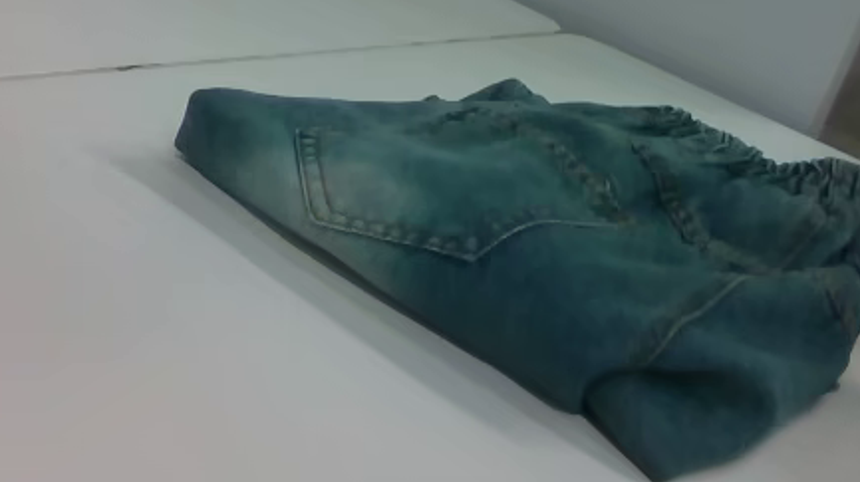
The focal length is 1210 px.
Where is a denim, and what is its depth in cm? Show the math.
Location: (668, 280)
Edge pixels: (178, 142), (849, 352)
Size in the image = √((849 − 178)² + (352 − 142)²) = 703 px
Physical size ≈ 29.1 cm
Depth = focal length × physical size / size in the image = 1210 × 29.1 / 703 = 50.1 cm
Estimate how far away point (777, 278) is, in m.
0.496
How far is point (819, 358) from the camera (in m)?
0.485
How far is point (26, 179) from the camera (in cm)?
46.9
